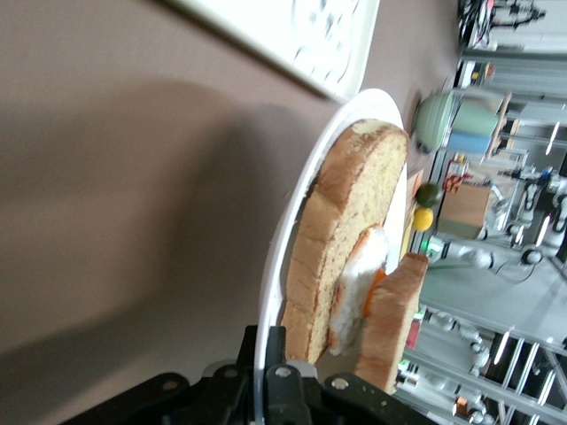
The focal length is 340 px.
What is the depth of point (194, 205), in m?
0.181
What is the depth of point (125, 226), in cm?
14.6
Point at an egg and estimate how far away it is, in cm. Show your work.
Location: (359, 283)
Endpoints: (327, 349), (381, 228)
Size in the image = √((381 − 327)² + (349 − 228)²) = 133 px
True size ≈ 7.8 cm
Distance from the camera = focal length × true size / size in the image = 340 × 7.8 / 133 = 19.9 cm
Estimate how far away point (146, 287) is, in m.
0.166
